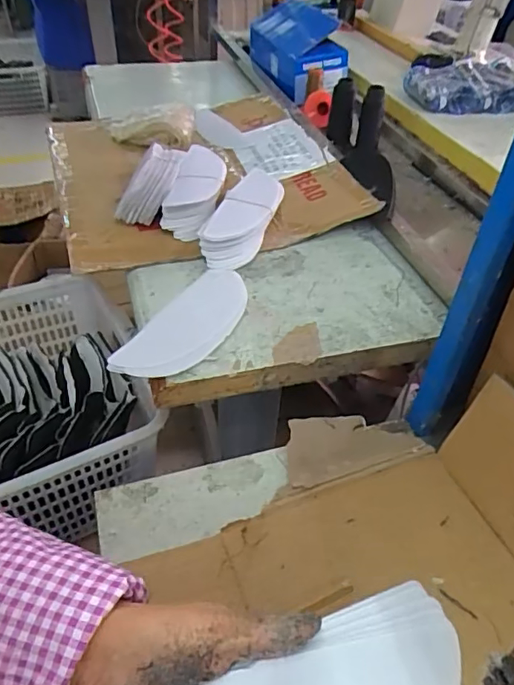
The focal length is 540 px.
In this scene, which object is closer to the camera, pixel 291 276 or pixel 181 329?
pixel 181 329

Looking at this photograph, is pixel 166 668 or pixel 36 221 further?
pixel 36 221

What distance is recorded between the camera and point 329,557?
0.518 meters

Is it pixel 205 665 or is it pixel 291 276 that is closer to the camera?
pixel 205 665

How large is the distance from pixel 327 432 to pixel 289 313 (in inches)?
6.98

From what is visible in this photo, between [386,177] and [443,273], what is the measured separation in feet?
0.670

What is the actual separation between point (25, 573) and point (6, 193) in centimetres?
174.5

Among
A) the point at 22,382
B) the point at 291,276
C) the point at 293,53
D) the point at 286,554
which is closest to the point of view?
the point at 286,554

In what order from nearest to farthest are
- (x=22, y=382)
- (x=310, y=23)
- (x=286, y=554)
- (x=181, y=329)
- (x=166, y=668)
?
(x=166, y=668) < (x=286, y=554) < (x=181, y=329) < (x=22, y=382) < (x=310, y=23)

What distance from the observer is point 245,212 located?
0.806 meters

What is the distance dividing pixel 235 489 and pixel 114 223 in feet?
1.545

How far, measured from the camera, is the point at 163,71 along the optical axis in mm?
1441

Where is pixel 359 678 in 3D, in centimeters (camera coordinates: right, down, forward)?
(5.4, 17.9, 28.6)

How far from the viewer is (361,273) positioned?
0.792 meters

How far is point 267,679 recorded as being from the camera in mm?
290

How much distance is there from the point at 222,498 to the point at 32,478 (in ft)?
0.910

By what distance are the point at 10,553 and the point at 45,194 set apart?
1645 millimetres

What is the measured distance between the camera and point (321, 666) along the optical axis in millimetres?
291

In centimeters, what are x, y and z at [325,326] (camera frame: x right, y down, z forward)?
(8.9, -2.1, 70.0)

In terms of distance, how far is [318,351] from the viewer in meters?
0.659

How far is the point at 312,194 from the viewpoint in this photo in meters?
0.920

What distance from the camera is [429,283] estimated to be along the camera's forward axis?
77.1 cm

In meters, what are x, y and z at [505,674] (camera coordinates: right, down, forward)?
(0.068, 0.091, 0.148)
